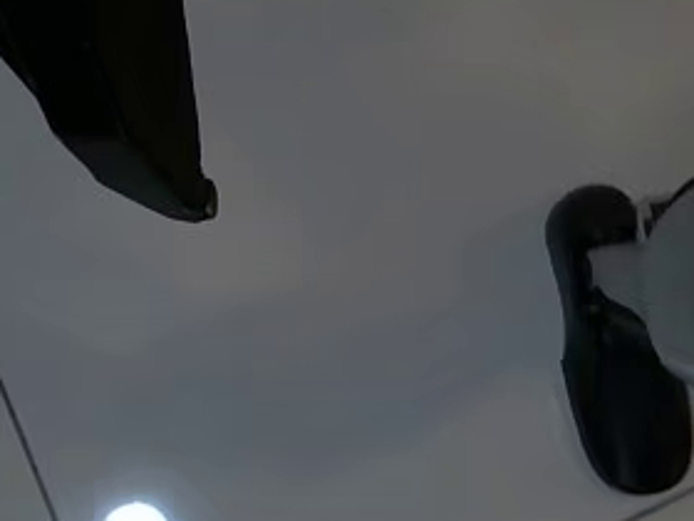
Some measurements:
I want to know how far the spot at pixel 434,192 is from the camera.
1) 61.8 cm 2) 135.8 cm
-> 1
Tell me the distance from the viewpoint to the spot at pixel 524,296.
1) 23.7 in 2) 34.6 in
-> 1
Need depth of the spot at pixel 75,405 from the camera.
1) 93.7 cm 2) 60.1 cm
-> 2
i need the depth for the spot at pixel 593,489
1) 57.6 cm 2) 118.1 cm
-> 1
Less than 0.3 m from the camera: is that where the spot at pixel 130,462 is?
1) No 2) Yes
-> 1
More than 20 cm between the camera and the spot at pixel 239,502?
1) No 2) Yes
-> 2
